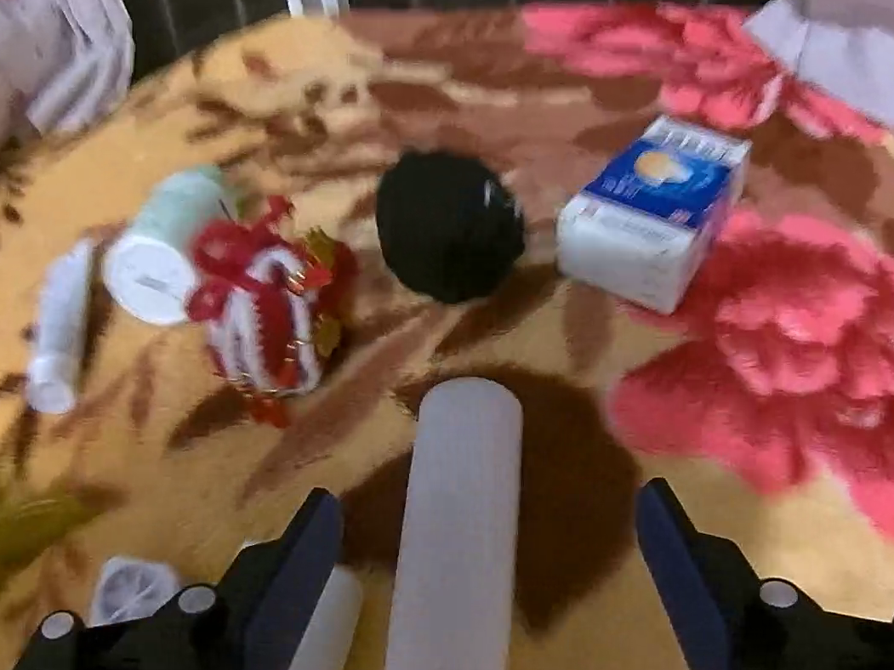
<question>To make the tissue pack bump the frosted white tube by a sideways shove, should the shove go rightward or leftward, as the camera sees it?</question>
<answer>Leftward</answer>
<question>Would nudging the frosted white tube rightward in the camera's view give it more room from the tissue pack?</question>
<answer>No</answer>
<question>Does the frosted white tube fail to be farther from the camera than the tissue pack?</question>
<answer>Yes</answer>
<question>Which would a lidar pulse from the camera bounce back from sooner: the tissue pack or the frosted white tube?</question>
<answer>The frosted white tube</answer>
